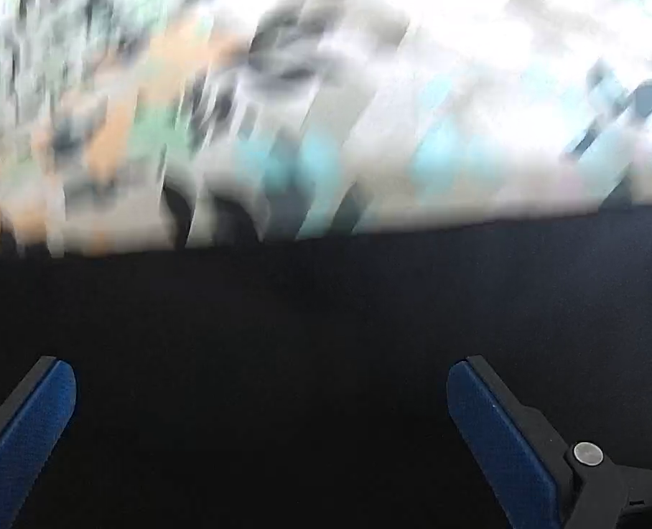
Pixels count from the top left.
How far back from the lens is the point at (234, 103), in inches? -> Around 8.5 in.
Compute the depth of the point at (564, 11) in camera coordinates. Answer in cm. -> Around 23.4 cm.
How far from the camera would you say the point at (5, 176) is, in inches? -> Around 8.4 in.
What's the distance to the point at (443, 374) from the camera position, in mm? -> Around 145 mm.
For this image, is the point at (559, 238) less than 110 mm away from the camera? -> Nope.
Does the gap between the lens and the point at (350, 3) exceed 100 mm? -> Yep.
